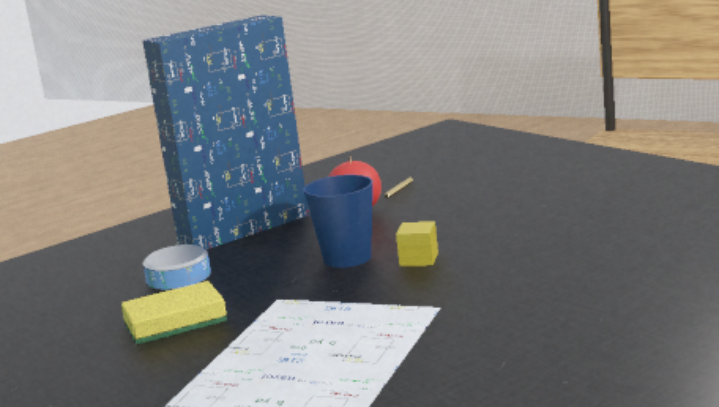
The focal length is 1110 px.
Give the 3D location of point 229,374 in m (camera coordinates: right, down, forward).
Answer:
(-0.138, 0.182, 1.183)

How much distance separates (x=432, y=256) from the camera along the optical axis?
4.646ft

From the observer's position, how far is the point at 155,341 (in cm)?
128.8

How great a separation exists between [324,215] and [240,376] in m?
0.303

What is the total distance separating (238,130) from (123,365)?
44.1 cm

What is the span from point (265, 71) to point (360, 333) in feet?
1.585

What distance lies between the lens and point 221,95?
1536mm

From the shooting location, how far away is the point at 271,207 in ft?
5.312

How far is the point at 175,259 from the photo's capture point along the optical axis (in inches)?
56.77

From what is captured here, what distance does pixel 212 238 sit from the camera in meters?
1.571

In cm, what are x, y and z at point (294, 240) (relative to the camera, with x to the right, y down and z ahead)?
(-9.2, 5.2, 156.4)

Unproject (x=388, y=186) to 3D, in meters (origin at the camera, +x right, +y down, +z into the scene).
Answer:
(0.046, -0.026, 1.752)

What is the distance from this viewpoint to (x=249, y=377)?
117.1 centimetres

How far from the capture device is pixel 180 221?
1572 millimetres

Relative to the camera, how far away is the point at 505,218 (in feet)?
5.087
